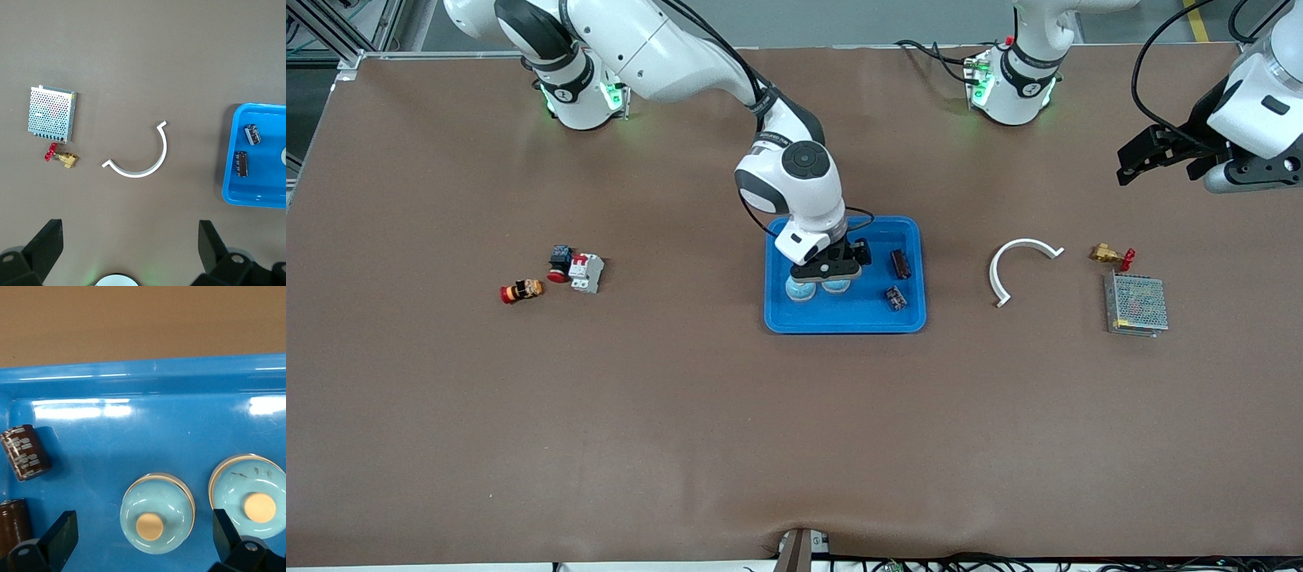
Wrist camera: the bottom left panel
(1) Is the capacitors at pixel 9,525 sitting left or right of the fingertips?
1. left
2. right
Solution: 1
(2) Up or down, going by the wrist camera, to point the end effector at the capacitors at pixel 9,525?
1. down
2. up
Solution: 1
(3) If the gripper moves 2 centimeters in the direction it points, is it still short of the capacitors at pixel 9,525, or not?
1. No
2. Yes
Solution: 2
